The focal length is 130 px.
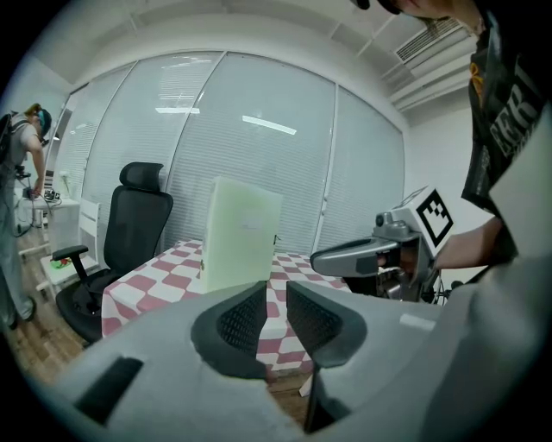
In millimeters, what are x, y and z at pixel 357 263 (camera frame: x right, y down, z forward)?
(88, 49, 126)

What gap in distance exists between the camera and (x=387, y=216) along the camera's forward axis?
0.518 feet

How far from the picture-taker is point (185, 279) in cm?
34.9

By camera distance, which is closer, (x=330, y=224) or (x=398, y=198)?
(x=330, y=224)

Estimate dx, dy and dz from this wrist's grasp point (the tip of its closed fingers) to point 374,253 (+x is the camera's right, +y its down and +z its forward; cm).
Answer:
(9.8, -1.6, 1.0)

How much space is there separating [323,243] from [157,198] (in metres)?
1.164

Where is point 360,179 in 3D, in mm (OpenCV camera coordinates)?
(743, -356, 1012)

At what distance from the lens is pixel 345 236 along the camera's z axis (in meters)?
1.010

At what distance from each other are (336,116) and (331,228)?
0.996 m

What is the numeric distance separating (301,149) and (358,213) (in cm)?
71.8

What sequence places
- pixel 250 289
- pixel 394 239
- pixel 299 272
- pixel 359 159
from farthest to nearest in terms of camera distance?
pixel 359 159 → pixel 299 272 → pixel 394 239 → pixel 250 289

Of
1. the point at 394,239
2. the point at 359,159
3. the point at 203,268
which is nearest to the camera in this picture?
the point at 394,239

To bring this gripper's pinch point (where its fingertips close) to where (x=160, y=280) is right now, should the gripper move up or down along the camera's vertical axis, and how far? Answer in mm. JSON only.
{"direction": "down", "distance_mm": 132}

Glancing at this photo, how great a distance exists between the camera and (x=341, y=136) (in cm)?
94.2

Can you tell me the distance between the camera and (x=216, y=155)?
762mm

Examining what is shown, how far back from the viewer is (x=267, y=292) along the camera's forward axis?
0.399m

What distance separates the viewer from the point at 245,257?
1.239 feet

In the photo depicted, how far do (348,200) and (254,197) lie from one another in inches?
35.83

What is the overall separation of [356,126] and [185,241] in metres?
1.683

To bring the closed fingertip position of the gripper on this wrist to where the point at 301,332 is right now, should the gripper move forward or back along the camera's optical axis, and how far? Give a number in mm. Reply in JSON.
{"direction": "back", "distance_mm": 24}

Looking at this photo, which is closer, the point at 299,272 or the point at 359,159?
the point at 299,272

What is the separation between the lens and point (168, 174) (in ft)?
2.253

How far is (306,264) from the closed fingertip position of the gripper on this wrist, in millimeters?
676

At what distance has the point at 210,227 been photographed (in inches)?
11.62

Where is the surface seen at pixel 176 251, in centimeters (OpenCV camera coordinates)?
(-47.3, 15.3, 51.5)

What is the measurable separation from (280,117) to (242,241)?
94.6cm

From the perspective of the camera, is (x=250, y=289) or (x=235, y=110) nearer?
(x=250, y=289)
